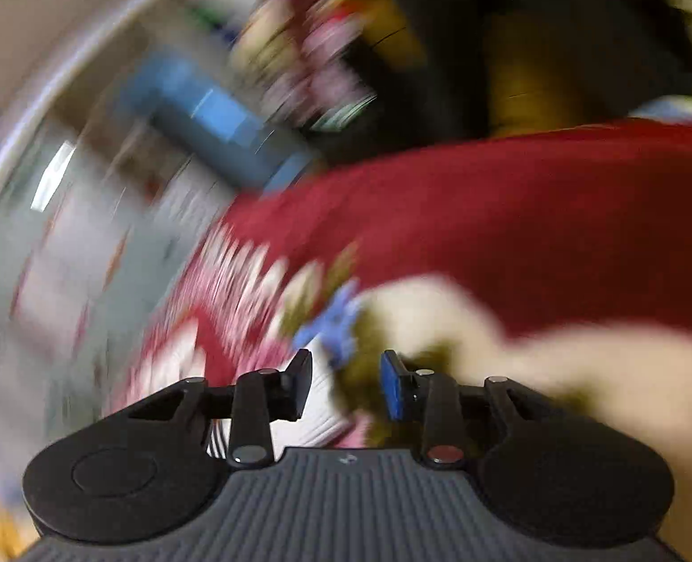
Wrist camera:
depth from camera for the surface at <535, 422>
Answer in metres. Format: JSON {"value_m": 0.060}
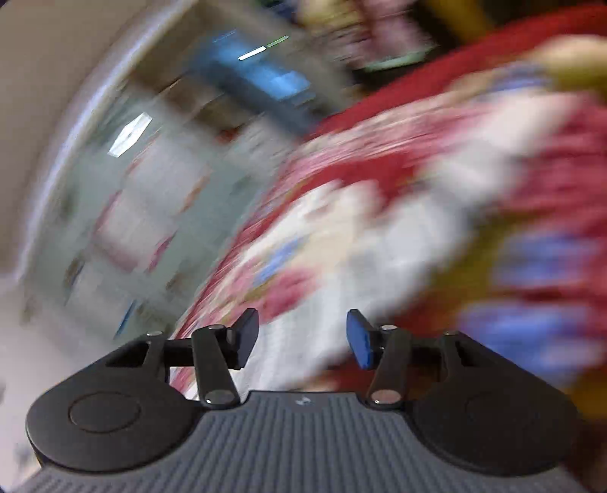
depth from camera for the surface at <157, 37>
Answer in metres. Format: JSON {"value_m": 1.718}
